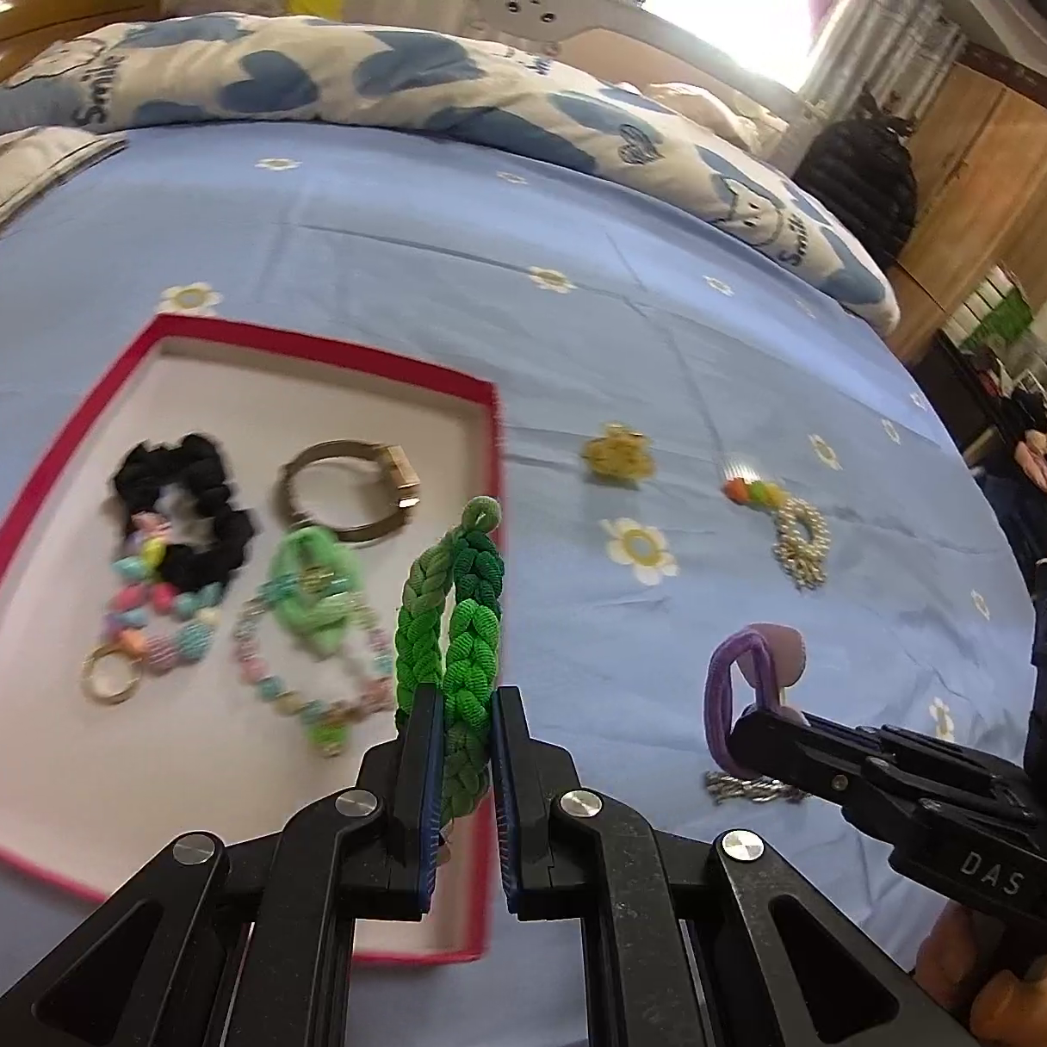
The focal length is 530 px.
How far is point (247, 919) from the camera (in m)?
0.062
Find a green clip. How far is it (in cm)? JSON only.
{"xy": [317, 586], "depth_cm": 20.4}
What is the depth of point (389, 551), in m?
0.242
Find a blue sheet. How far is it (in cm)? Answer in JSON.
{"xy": [404, 258], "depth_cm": 39.3}
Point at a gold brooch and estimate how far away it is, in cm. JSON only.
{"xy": [616, 454], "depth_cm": 30.9}
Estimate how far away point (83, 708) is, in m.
0.158
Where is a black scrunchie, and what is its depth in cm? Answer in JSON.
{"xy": [187, 507], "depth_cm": 21.6}
